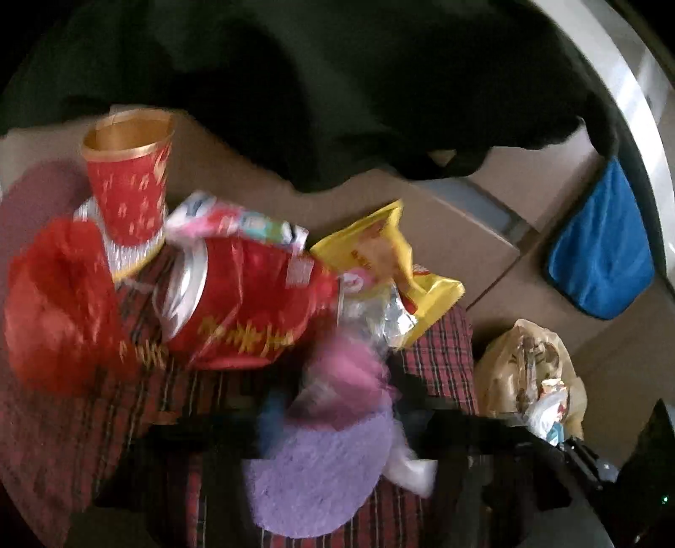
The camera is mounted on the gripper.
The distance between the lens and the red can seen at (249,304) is 13.0 cm.
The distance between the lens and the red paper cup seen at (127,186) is 10.4 cm.
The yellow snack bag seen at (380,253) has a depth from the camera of 18.6 cm.
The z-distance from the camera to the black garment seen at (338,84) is 9.5 cm.
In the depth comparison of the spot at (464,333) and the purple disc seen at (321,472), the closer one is the purple disc seen at (321,472).
